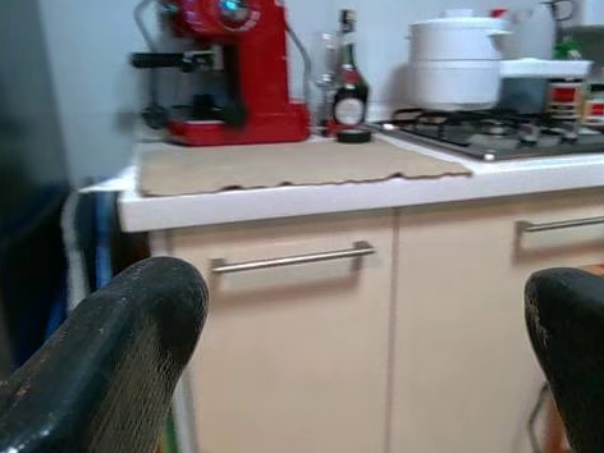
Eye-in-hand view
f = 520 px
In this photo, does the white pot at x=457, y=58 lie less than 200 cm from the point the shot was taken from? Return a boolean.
true
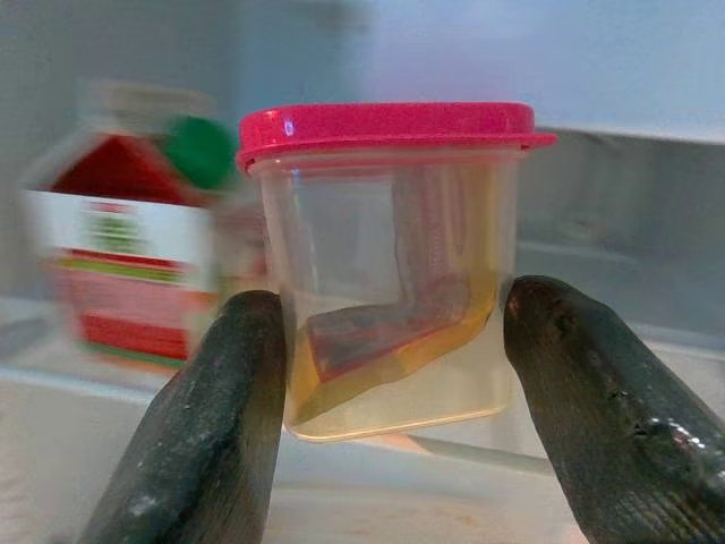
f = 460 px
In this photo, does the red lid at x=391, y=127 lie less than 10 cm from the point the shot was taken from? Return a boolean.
true
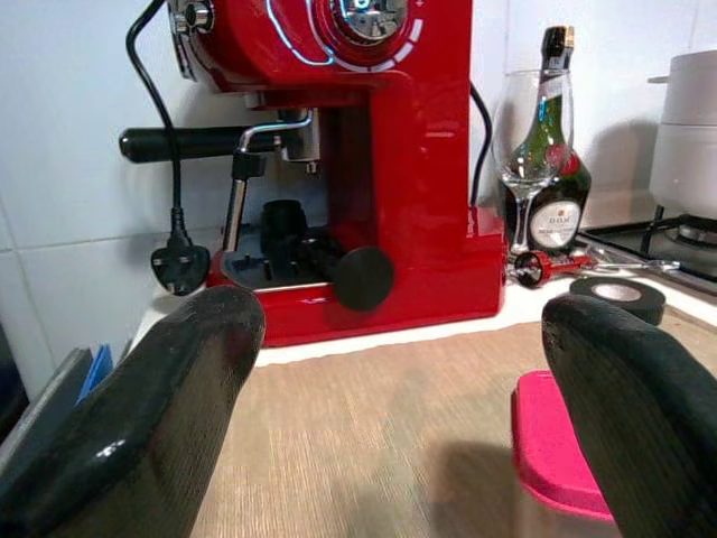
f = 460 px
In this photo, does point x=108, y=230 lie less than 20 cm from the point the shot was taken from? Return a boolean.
false
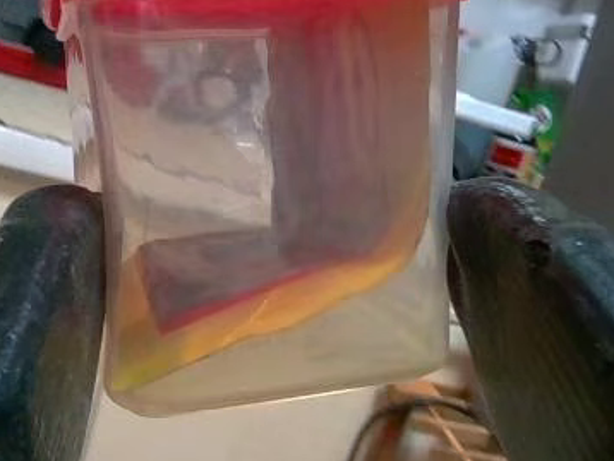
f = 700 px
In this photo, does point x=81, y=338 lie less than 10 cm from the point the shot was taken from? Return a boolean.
true
